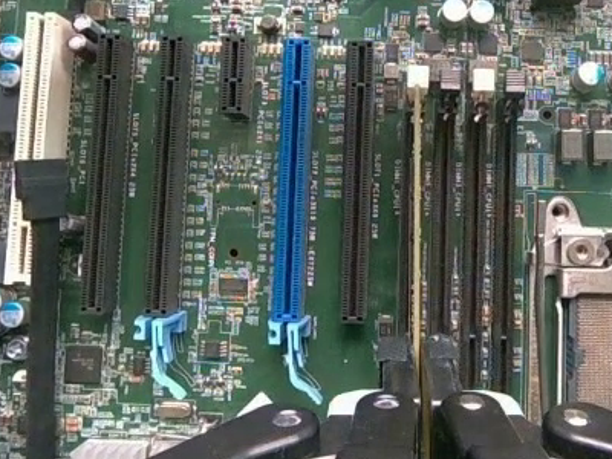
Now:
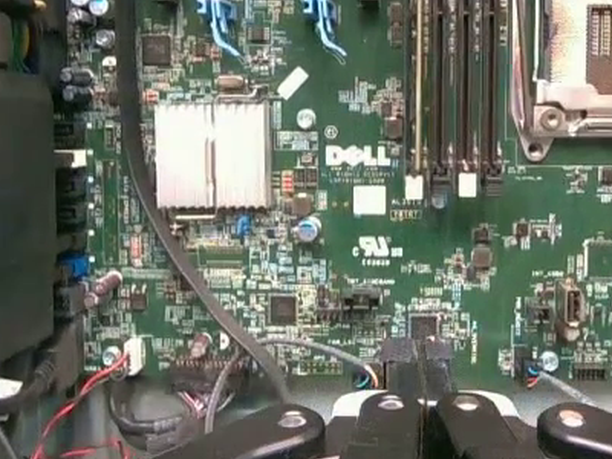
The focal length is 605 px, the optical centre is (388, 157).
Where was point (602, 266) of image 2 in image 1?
out of view
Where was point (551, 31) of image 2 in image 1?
[577, 358]
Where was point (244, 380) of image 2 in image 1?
out of view
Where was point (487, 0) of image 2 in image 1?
[498, 320]
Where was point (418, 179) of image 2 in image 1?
out of view
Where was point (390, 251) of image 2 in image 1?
out of view
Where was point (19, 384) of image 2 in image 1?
out of view
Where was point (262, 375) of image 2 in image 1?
out of view
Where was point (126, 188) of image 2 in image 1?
out of view
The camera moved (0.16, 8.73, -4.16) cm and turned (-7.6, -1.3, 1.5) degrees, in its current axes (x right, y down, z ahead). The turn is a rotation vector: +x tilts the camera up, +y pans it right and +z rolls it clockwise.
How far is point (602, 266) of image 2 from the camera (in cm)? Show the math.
In image 1: out of view, so can't triangulate
Estimated depth ≈ 24.7 cm
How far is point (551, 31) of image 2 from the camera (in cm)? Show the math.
In image 1: (577, 358)
Lens distortion: small
Without the rotation = (577, 358) rotated by (7.6, 1.3, -1.5) degrees = (590, 268)
Shift in y = 268 − 31 = 237 px
Pixels from centre = 268 − 157 = 111 px
Depth = (focal length × move down − pixels from centre × move ahead) ÷ shift = (605 × 8.73 − 111 × (-4.16)) ÷ 237 = (5281.65 − (-461.76)) ÷ 237 = 5743.41 ÷ 237 = 24.2 cm
